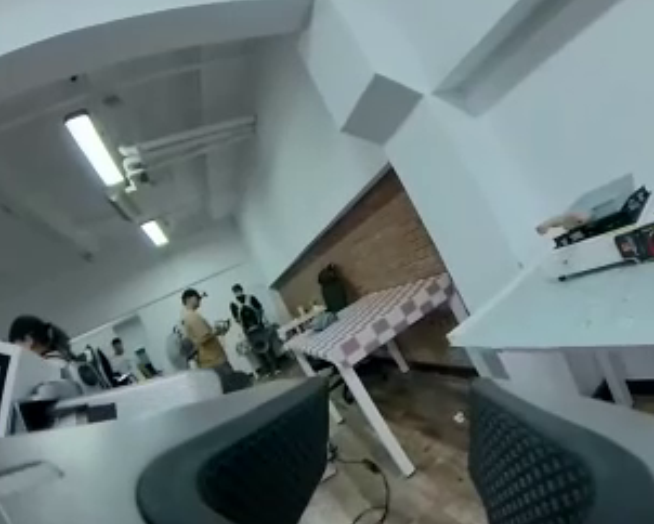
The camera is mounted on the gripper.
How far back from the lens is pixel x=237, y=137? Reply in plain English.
It's about 338.0 cm away.
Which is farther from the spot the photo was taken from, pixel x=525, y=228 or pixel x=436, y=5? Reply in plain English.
Pixel x=525, y=228 is the more distant one.
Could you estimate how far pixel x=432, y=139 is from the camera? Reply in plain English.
Estimated at 114.4 cm.
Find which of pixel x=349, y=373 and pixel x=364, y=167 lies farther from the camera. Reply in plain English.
Looks like pixel x=364, y=167.
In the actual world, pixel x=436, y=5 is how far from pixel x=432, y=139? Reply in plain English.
They're about 49.2 cm apart.
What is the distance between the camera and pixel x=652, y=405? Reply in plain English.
Approximately 81.6 cm.
